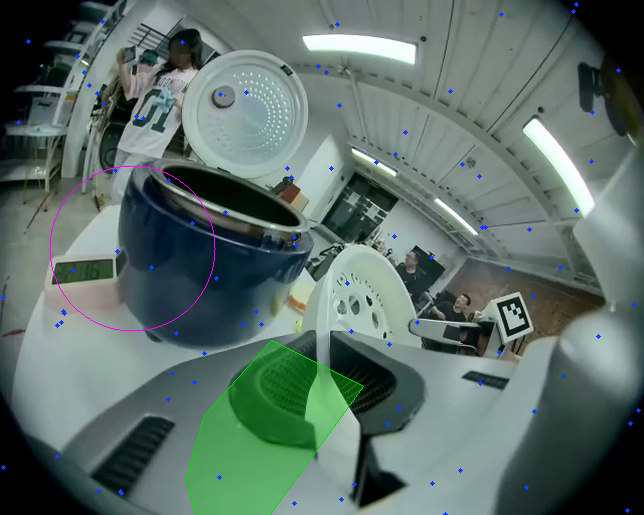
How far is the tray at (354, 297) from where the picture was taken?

7.2 inches

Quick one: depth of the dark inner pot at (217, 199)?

10.1 inches

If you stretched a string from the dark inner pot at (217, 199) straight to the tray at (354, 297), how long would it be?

12.0 inches

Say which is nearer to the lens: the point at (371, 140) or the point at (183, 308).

the point at (183, 308)

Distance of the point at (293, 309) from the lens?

15.7 inches

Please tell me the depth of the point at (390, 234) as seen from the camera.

176.7 inches

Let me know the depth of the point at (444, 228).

148.8 inches

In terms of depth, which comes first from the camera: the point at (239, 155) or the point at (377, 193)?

the point at (239, 155)

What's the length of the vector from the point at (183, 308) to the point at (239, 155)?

12.3 inches

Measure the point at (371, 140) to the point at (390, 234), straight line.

107.6 inches

